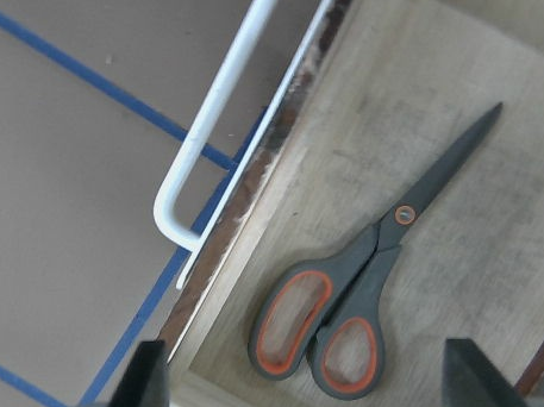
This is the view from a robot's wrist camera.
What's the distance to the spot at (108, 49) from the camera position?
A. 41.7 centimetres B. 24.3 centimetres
A. 41.7 centimetres
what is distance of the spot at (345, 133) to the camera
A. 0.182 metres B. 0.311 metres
B. 0.311 metres
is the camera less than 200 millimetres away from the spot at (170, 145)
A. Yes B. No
B. No
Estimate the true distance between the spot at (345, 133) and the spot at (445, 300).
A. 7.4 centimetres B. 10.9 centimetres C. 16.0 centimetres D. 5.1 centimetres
B. 10.9 centimetres
